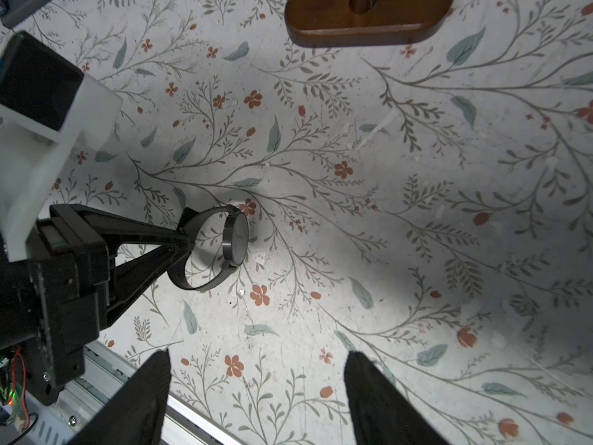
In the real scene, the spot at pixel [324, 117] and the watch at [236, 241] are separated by 12.7 cm, point to point.
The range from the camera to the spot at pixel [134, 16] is 26.4 cm.
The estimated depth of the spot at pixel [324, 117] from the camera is 22.9 cm.
